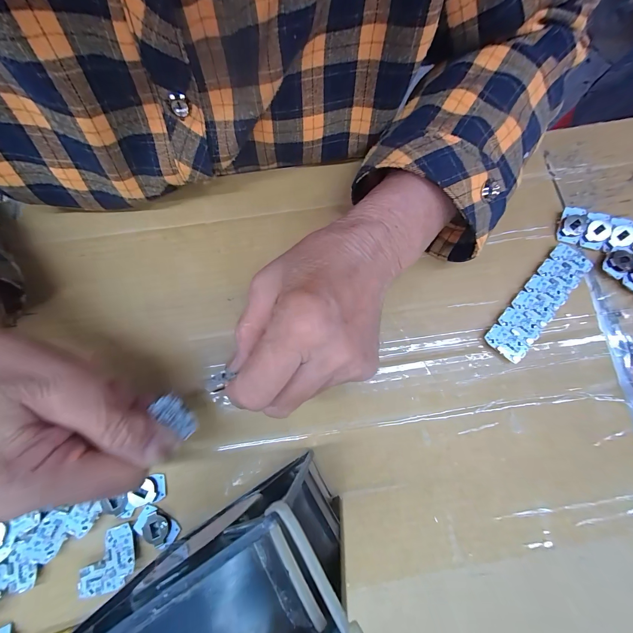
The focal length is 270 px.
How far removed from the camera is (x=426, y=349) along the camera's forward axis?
0.702 feet

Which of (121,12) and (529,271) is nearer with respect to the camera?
(121,12)

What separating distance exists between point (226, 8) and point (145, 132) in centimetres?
9.1

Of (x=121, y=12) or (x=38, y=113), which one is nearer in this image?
(x=121, y=12)

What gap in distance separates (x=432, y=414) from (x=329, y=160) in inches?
8.98

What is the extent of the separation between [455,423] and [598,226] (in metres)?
0.20

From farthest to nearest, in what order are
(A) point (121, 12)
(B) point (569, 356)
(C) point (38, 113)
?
1. (B) point (569, 356)
2. (C) point (38, 113)
3. (A) point (121, 12)

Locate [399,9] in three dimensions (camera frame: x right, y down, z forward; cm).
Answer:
(4.9, -18.3, 16.2)

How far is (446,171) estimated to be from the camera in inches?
6.52

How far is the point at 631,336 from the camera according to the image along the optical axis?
21.1 centimetres

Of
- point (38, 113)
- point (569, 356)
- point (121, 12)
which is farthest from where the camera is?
point (569, 356)

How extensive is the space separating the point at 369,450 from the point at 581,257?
0.23m

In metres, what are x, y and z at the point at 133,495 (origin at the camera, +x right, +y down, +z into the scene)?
(-0.128, 0.125, 0.189)

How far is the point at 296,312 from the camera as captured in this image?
0.12m

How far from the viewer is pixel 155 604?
82 mm

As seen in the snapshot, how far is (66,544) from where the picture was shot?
18.6cm

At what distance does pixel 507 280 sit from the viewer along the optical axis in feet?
0.73

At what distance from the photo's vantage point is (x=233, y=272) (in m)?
0.23

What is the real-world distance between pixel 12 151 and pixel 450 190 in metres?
0.29

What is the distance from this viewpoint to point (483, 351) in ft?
0.69

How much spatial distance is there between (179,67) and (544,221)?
11.52 inches

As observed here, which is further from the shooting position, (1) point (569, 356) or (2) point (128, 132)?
(1) point (569, 356)

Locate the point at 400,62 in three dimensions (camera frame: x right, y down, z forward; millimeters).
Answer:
(56, -168, 179)
